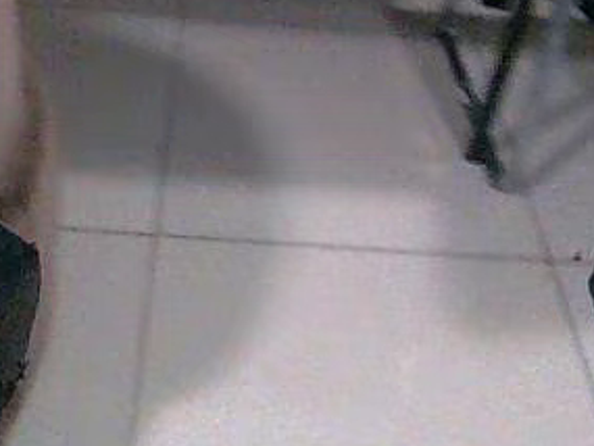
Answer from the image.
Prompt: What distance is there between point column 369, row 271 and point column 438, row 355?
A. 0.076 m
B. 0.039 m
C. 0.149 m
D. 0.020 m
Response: C. 0.149 m

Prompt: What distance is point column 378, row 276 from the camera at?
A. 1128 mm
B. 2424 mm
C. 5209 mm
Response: A. 1128 mm

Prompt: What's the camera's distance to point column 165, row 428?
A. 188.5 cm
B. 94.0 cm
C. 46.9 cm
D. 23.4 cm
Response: B. 94.0 cm

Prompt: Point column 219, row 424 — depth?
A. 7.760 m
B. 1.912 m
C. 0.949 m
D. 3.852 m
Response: C. 0.949 m

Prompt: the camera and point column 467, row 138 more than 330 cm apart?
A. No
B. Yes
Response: A. No

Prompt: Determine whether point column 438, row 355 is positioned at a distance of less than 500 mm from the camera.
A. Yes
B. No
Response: B. No

